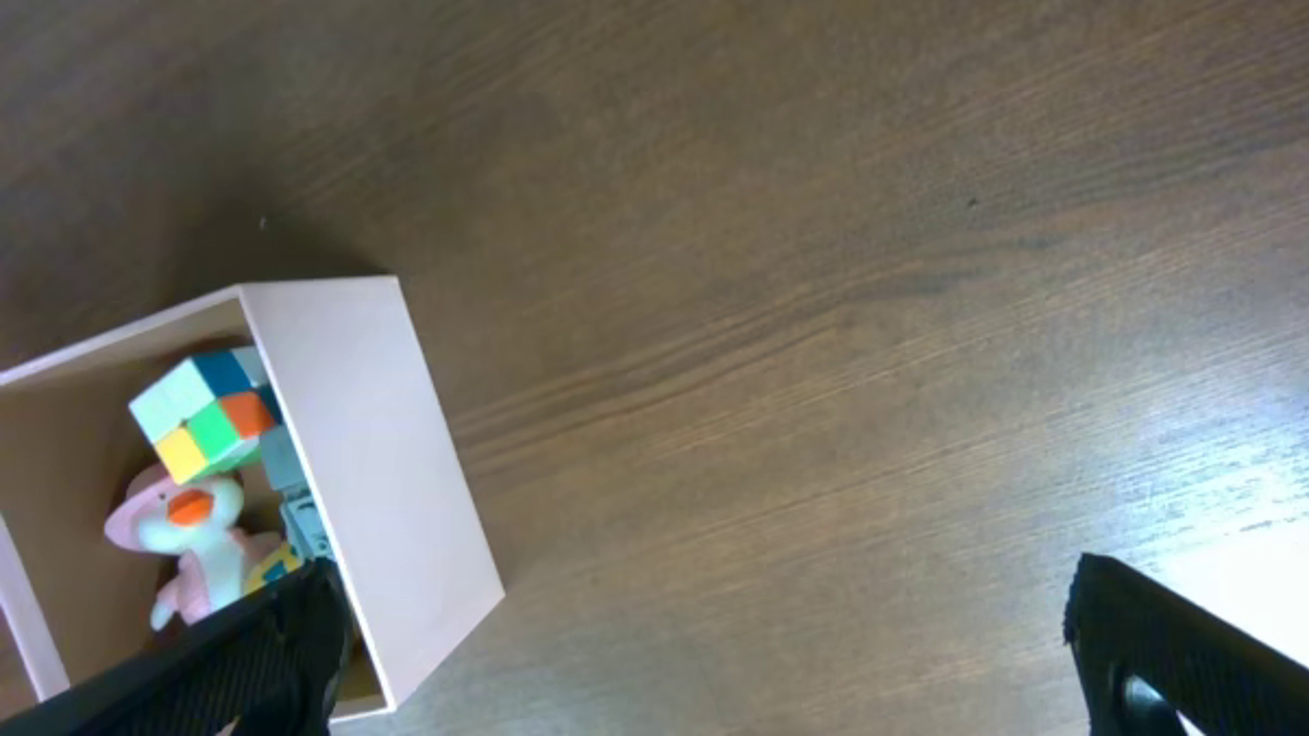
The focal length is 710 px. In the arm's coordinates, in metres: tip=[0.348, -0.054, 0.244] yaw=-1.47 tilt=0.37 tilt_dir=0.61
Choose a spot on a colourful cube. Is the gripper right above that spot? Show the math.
Colourful cube: pixel (205, 410)
Spot straight below the gripper: (792, 361)
Gap right in the image ≈ -0.287 m
Gap up in the image ≈ -0.027 m
Image right, in the arm's axes = (cos(yaw), sin(yaw)) = (cos(-1.47), sin(-1.47)) = (0.101, -0.995)
Image up, in the arm's axes = (-sin(yaw), cos(yaw)) = (0.995, 0.101)
Move = gap right * image right + gap up * image up = -0.287 * (0.101, -0.995) + (-0.027) * (0.995, 0.101) = (-0.056, 0.283) m
Target = tip + move = (0.348, -0.054) + (-0.056, 0.283) = (0.292, 0.229) m
Length of the move = sqrt((-0.056)^2 + 0.283^2) = 0.288 m
Lined up (within 0.02 m)? 0.288 >= 0.02, so no
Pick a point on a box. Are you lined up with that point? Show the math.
Box: pixel (332, 332)
Spot straight below the gripper: (792, 361)
Gap right in the image ≈ -0.214 m
Gap up in the image ≈ 0.014 m
Image right, in the arm's axes = (cos(yaw), sin(yaw)) = (cos(-1.47), sin(-1.47)) = (0.101, -0.995)
Image up, in the arm's axes = (-sin(yaw), cos(yaw)) = (0.995, 0.101)
Move = gap right * image right + gap up * image up = -0.214 * (0.101, -0.995) + 0.014 * (0.995, 0.101) = (-0.008, 0.214) m
Target = tip + move = (0.348, -0.054) + (-0.008, 0.214) = (0.340, 0.160) m
Length of the move = sqrt((-0.008)^2 + 0.214^2) = 0.214 m
Lined up (within 0.02 m)? 0.214 >= 0.02, so no
